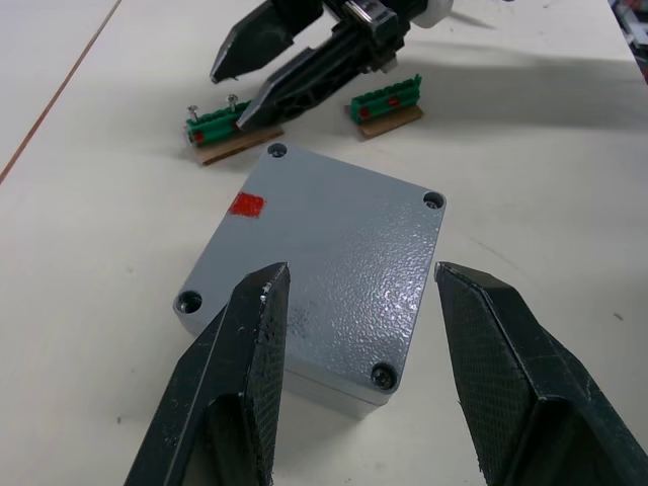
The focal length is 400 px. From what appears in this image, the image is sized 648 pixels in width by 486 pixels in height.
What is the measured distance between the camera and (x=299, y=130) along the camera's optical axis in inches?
9.39

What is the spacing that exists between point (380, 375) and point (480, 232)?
0.123 meters

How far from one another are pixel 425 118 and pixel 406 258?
151 mm

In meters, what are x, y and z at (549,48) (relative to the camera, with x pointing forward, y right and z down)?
(0.309, 0.175, -0.150)

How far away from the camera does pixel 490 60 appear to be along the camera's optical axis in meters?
0.293

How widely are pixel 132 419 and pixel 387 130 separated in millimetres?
197

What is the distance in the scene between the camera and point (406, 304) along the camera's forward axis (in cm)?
12.4

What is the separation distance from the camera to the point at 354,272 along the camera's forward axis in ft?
0.422

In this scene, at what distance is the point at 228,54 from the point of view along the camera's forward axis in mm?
218

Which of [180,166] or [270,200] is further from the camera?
[180,166]

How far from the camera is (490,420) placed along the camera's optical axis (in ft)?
0.224

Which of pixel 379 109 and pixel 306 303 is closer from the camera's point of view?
pixel 306 303

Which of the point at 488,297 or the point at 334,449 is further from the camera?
the point at 334,449

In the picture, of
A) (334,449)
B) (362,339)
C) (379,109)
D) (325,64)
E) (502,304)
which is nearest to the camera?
(502,304)

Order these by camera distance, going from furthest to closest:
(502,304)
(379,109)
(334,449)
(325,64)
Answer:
1. (379,109)
2. (325,64)
3. (334,449)
4. (502,304)

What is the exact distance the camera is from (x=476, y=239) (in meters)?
0.206

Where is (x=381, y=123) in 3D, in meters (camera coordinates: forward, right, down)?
(0.241, 0.034, -0.071)

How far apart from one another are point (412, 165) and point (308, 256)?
12.5 centimetres

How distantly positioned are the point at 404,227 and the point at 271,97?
0.101 meters

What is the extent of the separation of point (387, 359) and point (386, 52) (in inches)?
6.09

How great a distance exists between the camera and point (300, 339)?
116mm

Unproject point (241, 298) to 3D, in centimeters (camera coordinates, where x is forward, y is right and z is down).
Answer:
(7.5, -1.6, 1.1)

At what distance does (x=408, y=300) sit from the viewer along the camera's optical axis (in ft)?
0.410
